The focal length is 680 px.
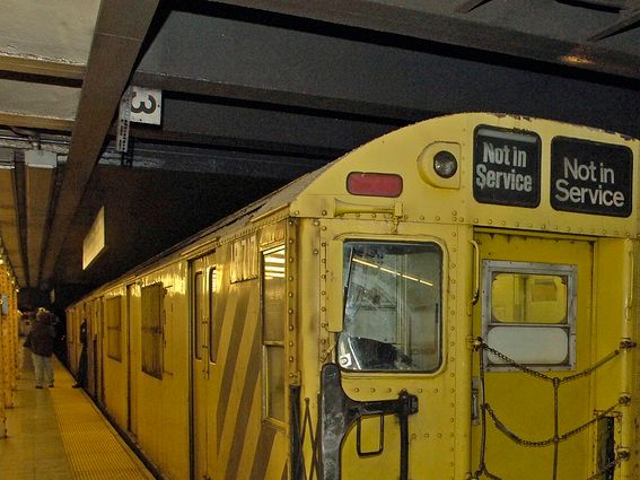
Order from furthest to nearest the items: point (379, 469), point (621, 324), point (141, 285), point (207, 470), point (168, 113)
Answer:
point (141, 285), point (168, 113), point (207, 470), point (621, 324), point (379, 469)

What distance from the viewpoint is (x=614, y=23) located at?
5.07m

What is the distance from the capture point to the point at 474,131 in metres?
3.79

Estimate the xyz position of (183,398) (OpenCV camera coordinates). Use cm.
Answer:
(-125, 144, 618)

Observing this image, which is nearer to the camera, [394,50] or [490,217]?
[490,217]

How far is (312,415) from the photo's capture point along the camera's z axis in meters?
3.36

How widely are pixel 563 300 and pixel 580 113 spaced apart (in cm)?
378

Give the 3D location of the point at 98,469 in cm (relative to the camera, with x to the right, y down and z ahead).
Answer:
(-265, 274, 808)

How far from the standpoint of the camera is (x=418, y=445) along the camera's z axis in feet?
11.6

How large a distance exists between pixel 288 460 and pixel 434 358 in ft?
3.03

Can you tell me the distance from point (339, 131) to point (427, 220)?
4.79 meters

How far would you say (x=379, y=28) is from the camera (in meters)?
4.89

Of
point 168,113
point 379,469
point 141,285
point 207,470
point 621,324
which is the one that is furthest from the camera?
point 141,285

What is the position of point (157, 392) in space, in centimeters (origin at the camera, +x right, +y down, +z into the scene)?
(-182, 171, 759)

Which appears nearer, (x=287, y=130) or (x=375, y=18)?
(x=375, y=18)

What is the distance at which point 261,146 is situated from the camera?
7832 millimetres

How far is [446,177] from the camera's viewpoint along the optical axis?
3686 millimetres

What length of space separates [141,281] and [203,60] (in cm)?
396

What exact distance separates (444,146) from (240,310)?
170cm

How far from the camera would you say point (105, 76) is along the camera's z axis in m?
4.90

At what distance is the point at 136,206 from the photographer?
38.4 feet

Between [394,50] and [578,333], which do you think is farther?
[394,50]

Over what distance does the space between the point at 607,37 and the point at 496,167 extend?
2.33 metres
